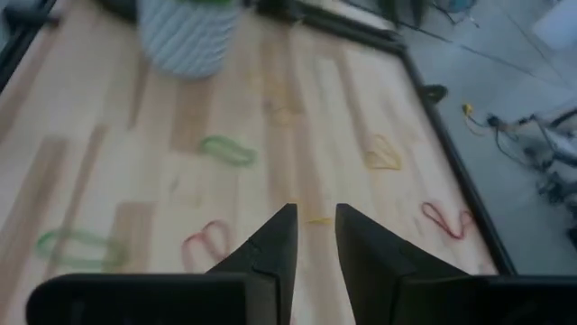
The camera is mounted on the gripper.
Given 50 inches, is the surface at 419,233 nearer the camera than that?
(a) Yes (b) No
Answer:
a
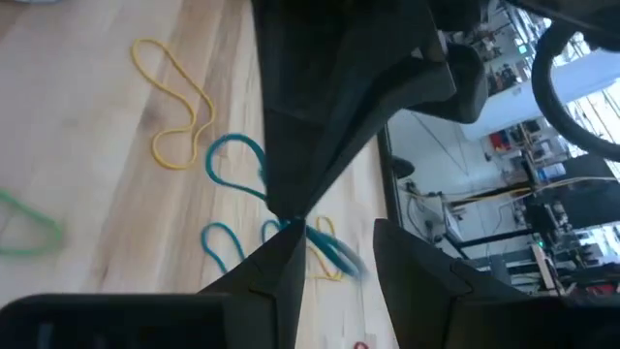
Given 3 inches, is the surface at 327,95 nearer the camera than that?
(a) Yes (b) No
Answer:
b
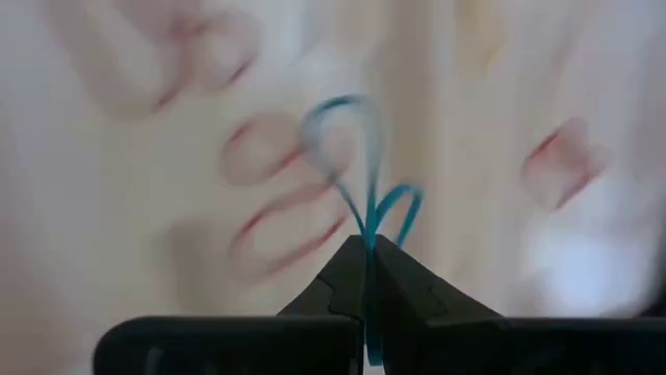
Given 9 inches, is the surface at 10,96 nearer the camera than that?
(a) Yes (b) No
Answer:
a
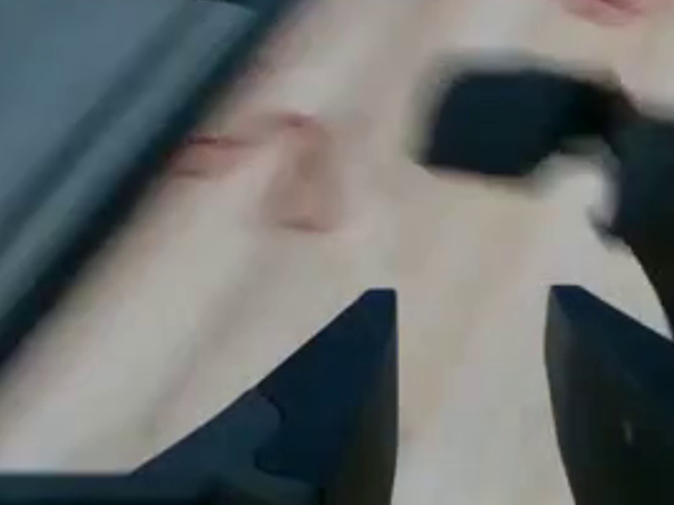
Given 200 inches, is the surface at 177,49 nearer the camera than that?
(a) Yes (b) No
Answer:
a
